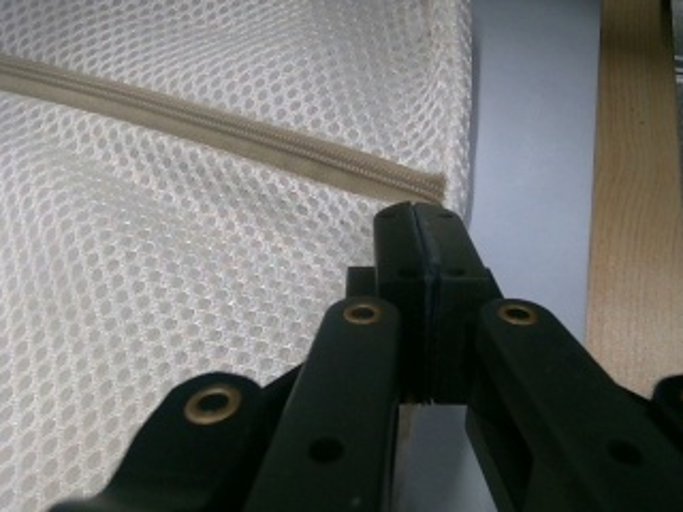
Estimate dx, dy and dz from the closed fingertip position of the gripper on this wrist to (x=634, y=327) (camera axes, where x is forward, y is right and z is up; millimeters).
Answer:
(7, 59, -17)

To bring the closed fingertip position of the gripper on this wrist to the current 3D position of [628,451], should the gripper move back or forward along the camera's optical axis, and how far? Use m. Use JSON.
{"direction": "back", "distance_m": 0.062}

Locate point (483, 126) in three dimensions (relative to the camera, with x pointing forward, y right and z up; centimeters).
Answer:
(14.2, 4.5, 4.0)

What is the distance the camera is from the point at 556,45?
155mm

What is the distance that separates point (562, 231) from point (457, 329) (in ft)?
0.205

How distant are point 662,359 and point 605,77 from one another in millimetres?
97

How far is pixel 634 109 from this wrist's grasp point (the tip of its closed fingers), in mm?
100

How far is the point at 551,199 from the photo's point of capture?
5.07 inches

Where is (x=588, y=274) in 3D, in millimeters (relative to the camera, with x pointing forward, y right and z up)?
(121, 68, -5)

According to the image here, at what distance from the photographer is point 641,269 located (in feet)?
0.401

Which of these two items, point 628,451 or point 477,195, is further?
point 477,195

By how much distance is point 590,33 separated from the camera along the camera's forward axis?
158 millimetres

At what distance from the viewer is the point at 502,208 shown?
0.128 meters

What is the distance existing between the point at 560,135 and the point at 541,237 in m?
0.039

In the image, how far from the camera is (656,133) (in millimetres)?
142

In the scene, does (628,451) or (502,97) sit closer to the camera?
(628,451)

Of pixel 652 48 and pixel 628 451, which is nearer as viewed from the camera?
pixel 628 451

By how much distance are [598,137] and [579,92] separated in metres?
0.018

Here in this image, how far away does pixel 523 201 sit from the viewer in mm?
129

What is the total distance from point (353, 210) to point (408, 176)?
0.022 m

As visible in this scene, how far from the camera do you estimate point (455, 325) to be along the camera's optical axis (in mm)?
81

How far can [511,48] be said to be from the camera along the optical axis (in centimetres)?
15.6

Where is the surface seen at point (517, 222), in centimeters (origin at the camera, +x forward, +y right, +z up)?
(12.6, 4.9, 0.9)
